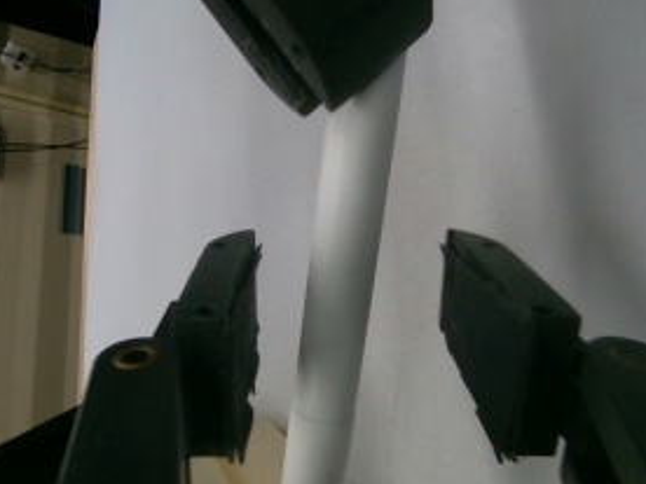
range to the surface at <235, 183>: 25 cm
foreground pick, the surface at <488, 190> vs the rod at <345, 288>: the rod at <345, 288>
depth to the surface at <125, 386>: 6 cm
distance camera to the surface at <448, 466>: 15 cm
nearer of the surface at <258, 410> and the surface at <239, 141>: the surface at <258, 410>
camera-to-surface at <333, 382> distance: 9 cm
